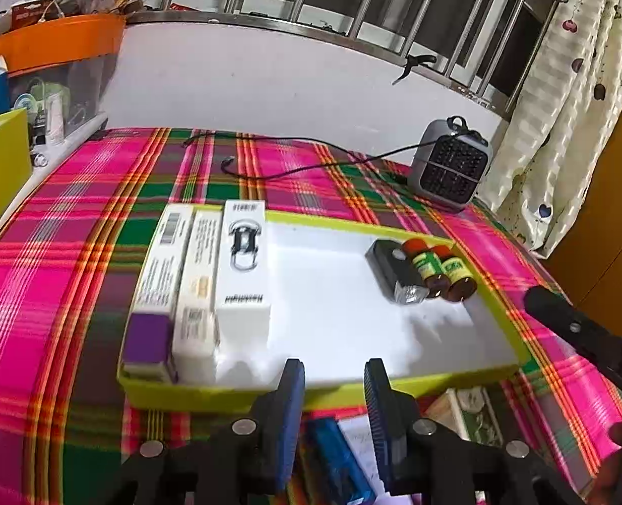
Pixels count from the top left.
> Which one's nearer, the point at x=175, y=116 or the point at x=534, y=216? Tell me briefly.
Closer: the point at x=175, y=116
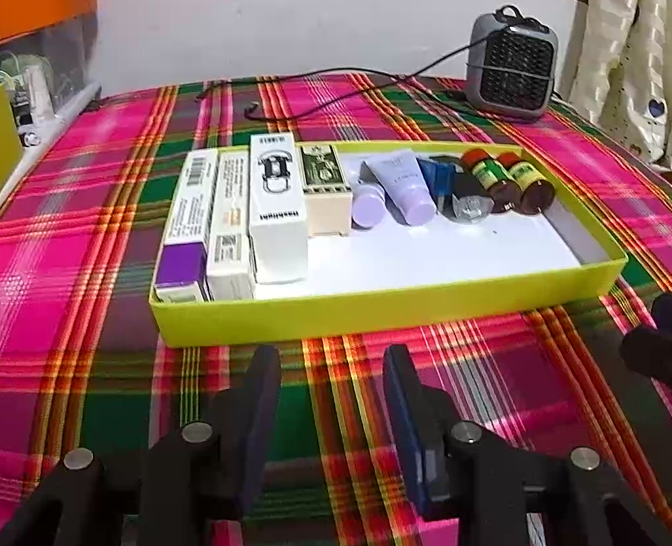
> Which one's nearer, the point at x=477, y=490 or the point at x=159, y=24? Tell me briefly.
Closer: the point at x=477, y=490
